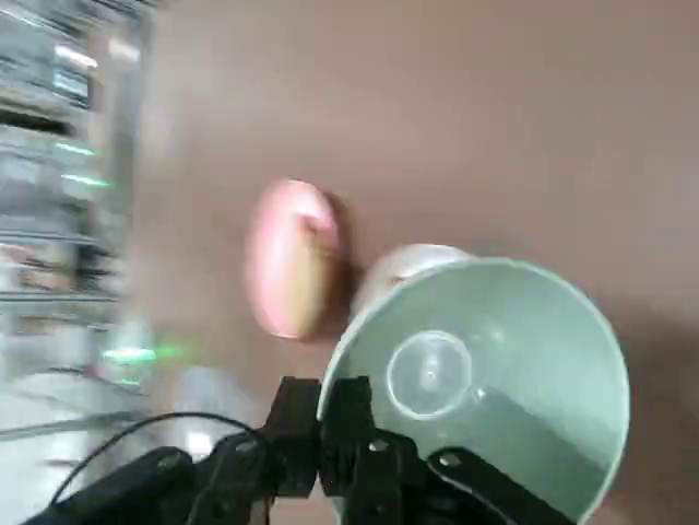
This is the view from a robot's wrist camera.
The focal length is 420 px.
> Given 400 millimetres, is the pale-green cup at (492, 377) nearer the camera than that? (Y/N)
Y
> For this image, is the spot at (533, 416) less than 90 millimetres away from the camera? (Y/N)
N
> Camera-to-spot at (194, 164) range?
1049 millimetres
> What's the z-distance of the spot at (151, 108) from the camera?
1612 millimetres
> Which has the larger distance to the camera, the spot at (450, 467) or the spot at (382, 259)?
The spot at (382, 259)
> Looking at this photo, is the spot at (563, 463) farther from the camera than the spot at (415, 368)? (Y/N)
N
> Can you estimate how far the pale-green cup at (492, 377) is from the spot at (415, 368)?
34 millimetres
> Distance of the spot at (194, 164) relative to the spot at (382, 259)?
782 millimetres
